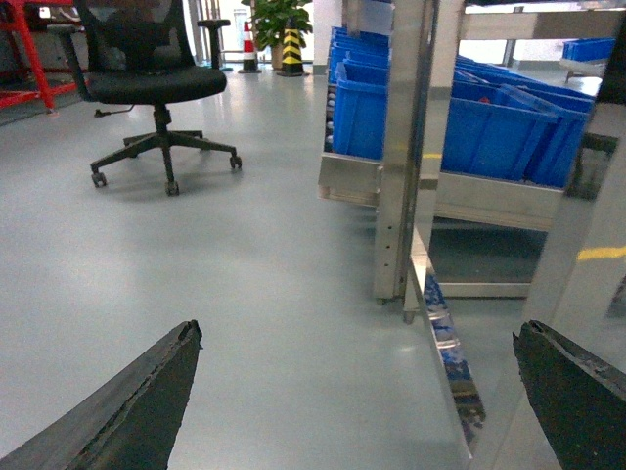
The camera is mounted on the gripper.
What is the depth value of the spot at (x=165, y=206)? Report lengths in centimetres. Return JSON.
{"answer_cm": 148.6}
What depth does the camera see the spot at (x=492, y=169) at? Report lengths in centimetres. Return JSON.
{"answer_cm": 90.6}
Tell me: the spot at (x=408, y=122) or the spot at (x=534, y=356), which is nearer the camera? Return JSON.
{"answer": "spot at (x=534, y=356)"}
